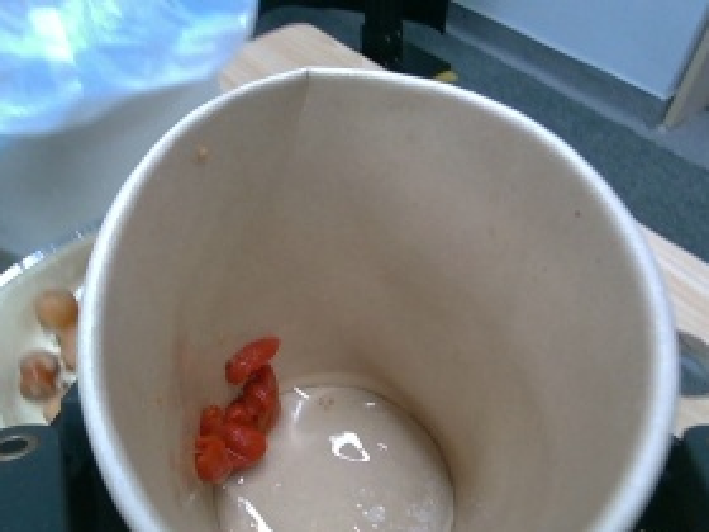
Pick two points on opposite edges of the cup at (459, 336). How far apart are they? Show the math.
Physical span: about 7.5 cm
Opposite edges: (82, 336), (672, 336)
Apparent span = 672 - 82 = 590 px
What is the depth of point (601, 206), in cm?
8.0
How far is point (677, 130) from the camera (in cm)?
139.4
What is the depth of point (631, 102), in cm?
143.4
